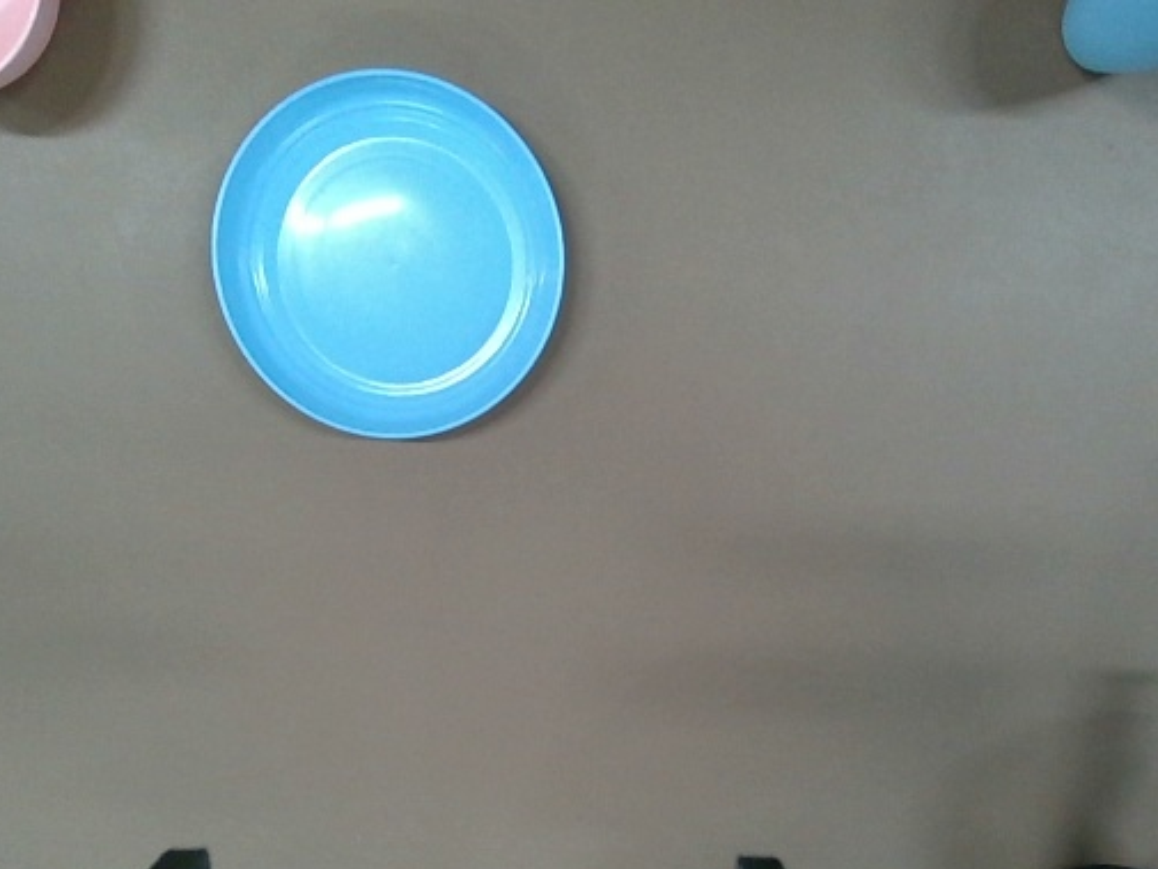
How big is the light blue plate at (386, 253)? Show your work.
Real size ≈ 20.1 cm
Edges: (305, 87), (472, 421)
Apparent size = √((472 − 305)² + (421 − 87)²) = 373 px
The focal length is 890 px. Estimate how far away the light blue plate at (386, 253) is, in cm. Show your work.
Distance = focal length × real size / apparent size = 890 × 20.1 / 373 = 48.0 cm
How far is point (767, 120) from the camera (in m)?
0.497
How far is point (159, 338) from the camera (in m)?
0.530
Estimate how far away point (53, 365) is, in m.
0.535
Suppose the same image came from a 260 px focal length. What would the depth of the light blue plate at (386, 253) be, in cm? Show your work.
Distance = focal length × real size / apparent size = 260 × 20.1 / 373 = 14.0 cm
